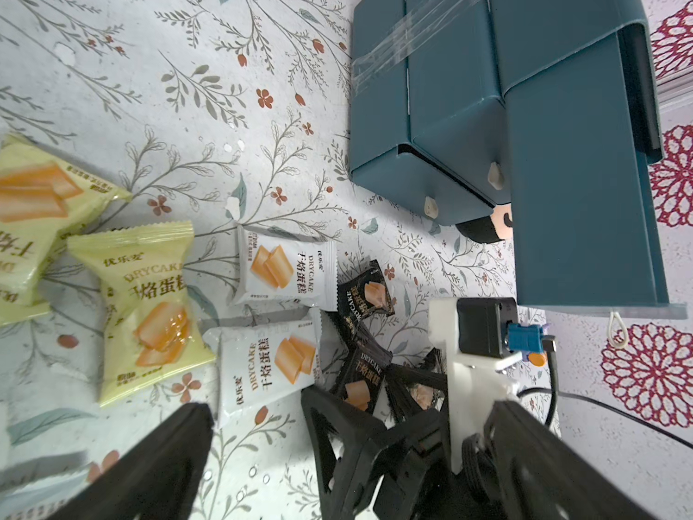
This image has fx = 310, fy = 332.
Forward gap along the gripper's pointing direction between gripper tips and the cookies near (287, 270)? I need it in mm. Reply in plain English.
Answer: About 134 millimeters, forward only.
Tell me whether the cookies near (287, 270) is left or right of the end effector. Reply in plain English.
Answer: My answer: left.
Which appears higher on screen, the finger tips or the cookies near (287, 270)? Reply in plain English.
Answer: In the photo, the cookies near (287, 270) appears higher than the finger tips.
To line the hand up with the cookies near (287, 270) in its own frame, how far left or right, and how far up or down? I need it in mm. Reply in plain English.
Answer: You'd move 52 millimeters to the left and 33 millimeters down.
